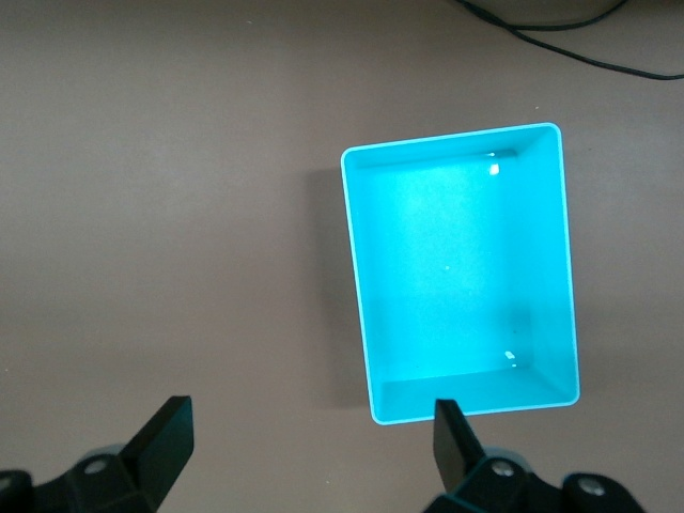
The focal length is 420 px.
Question: Lateral offset, tool tip to the bin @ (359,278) (inches)?
Answer: Right by 1.2 in.

Question: Would the bin remain out ahead of the end effector after it moves 30 in forward?
Answer: No.

